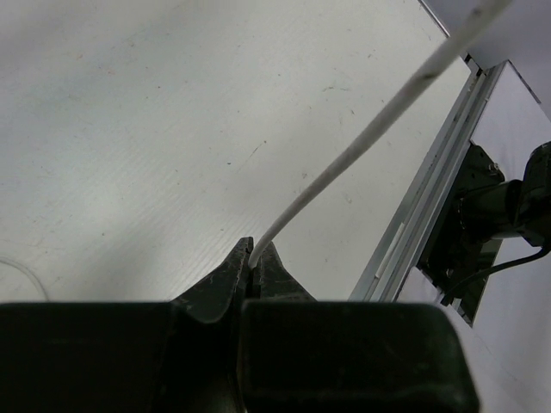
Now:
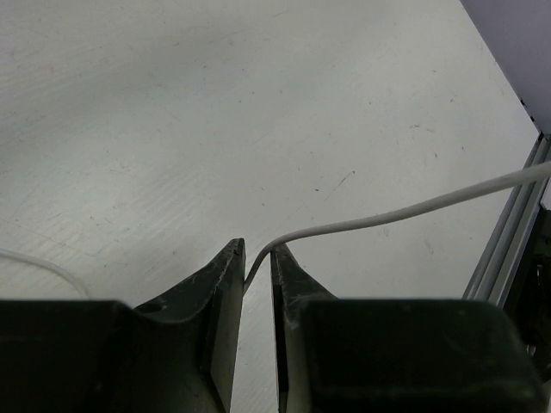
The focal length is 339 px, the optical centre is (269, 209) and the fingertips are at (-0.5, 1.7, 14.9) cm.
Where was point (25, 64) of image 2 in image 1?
out of view
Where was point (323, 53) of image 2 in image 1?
[226, 36]
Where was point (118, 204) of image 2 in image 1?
[49, 203]
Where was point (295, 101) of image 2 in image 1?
[201, 87]
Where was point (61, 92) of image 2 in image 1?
out of view
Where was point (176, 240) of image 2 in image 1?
[104, 224]
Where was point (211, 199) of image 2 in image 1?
[129, 187]
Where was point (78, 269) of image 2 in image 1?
[23, 257]
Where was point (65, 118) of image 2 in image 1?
out of view
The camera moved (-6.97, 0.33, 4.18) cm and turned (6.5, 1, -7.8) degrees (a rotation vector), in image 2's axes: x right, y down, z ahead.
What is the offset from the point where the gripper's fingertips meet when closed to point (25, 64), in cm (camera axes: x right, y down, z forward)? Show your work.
In image 1: out of view, so can't triangulate
Depth: about 17.0 cm
Right of the camera: about -12.4 cm
Down from the camera: about -7.4 cm
From the fingertips = (right, down, depth) - fingertips = (-12.4, -7.4, 17.0) - (-0.5, 1.7, 14.9) = (-11.9, -9.1, 2.1) cm
Between the fingers? no
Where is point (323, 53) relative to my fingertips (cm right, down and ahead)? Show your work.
In image 1: (226, 36)
Lens distortion: small
With the camera's turn undone = (226, 36) rotated by (-6.5, -1, 7.8) degrees = (242, 77)
Disparity in x = 242 - 323 = -81 px
Pixels from centre = 242 - 269 = -27 px
Depth = (focal length * move right - pixels from centre * move ahead) / disparity = (339 * (-6.97) - (-27) * 4.18) / (-81) = (-2362.83 - (-112.86)) / (-81) = -2249.97 / (-81) = 27.8 cm
Right of the camera = (x - centre x) * depth / focal length = (323 - 269) * 27.8 / 339 = 4.4 cm
Down from the camera = (y - centre y) * depth / focal length = (53 - 209) * 27.8 / 339 = -12.8 cm
From the fingertips = (right, down, depth) - fingertips = (4.4, -12.8, 27.8) - (-0.5, 1.7, 14.9) = (4.9, -14.5, 12.9) cm
Between the fingers? no
